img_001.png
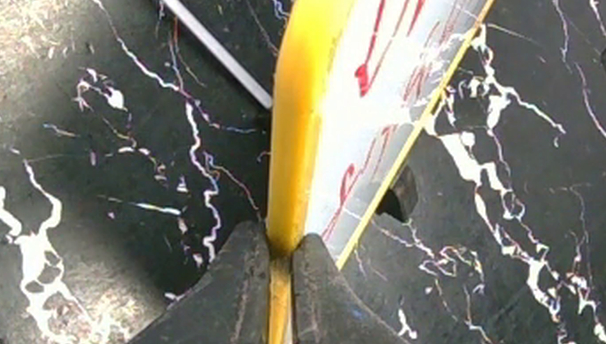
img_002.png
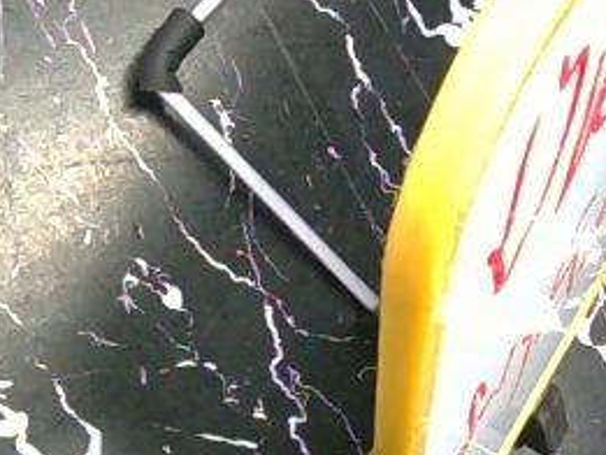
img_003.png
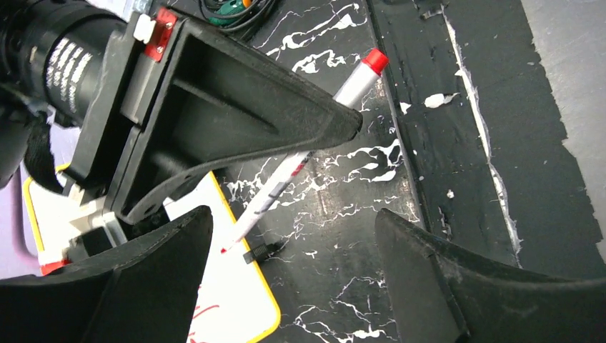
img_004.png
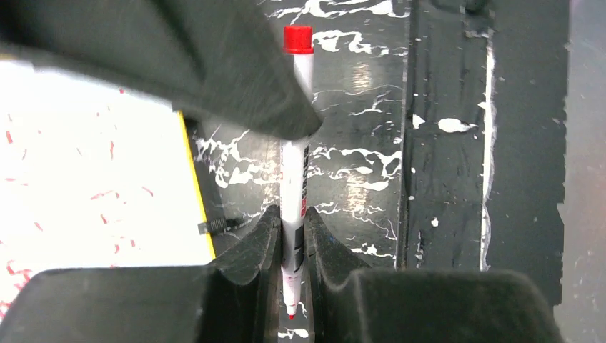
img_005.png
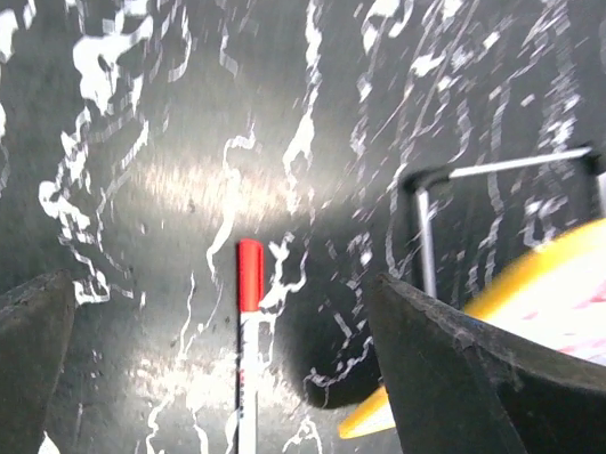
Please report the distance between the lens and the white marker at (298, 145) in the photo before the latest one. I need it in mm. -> 105
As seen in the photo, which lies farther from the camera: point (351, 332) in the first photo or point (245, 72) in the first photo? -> point (245, 72) in the first photo
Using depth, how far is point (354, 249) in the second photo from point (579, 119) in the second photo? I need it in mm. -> 188
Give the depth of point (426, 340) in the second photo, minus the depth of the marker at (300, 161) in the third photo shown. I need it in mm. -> -48
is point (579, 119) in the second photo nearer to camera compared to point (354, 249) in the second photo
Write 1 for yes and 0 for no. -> 1
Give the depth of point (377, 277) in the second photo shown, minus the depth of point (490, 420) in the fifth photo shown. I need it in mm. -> 229
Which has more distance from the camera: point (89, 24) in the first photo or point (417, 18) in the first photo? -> point (89, 24) in the first photo
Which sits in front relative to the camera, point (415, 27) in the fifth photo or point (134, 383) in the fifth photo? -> point (134, 383) in the fifth photo
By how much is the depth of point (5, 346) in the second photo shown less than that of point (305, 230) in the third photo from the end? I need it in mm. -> 100
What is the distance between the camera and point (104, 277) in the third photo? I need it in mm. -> 65
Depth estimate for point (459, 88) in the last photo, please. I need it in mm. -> 344
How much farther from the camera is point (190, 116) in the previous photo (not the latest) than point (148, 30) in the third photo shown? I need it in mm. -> 281
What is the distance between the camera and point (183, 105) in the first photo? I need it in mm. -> 298
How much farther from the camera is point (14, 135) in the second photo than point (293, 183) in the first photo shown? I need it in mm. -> 173
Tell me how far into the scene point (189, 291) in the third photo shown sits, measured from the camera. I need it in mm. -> 112
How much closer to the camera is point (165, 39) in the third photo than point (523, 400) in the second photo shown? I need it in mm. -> 136
